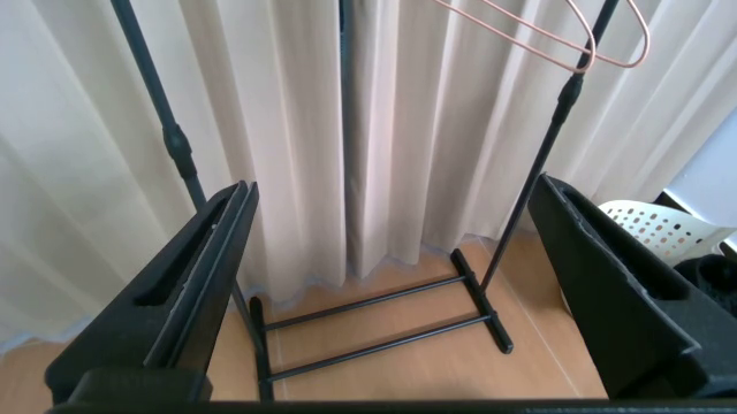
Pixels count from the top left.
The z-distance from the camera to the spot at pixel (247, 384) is 1123 millimeters.
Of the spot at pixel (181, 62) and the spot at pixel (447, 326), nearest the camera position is the spot at pixel (181, 62).
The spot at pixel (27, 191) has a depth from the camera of 791 millimeters.
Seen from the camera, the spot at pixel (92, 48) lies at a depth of 630 millimeters.
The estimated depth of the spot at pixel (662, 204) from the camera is 1612 millimeters.
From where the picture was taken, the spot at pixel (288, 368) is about 1160 millimeters away.
